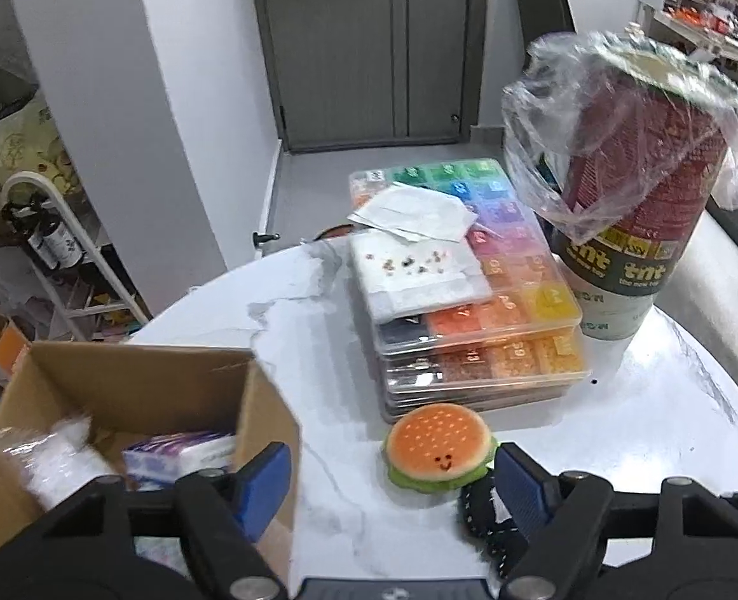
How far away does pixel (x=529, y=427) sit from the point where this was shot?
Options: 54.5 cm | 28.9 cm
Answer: 28.9 cm
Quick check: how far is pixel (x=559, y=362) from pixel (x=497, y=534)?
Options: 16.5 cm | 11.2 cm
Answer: 11.2 cm
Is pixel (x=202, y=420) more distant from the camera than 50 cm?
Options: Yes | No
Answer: No
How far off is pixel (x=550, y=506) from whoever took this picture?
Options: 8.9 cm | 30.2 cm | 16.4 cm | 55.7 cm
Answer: 8.9 cm
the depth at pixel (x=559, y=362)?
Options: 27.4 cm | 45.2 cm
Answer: 27.4 cm
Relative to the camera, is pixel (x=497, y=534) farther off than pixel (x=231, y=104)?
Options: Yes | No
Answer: No
